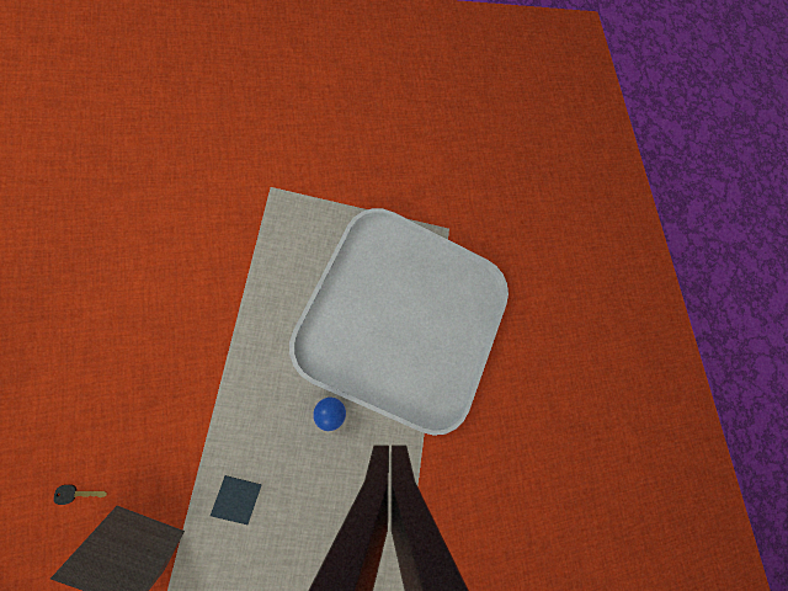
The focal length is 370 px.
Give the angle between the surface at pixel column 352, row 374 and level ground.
0°.
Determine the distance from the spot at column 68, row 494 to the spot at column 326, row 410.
307 millimetres.
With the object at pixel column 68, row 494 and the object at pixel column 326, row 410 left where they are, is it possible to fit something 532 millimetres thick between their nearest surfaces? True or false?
False.
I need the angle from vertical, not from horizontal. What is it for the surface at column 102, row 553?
30°.
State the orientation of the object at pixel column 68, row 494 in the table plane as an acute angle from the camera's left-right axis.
3°.
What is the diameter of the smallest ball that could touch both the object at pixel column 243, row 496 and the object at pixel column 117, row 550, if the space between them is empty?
31 millimetres.
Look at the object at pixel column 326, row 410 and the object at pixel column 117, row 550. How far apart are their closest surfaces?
194 millimetres.
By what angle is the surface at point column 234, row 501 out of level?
0°.
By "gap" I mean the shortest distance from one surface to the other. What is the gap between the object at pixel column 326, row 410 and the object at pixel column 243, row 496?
99 millimetres.
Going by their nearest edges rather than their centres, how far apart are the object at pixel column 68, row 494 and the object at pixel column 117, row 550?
17 millimetres.
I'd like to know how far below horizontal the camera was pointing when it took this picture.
73°.
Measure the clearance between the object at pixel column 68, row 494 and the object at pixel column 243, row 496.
120 millimetres.
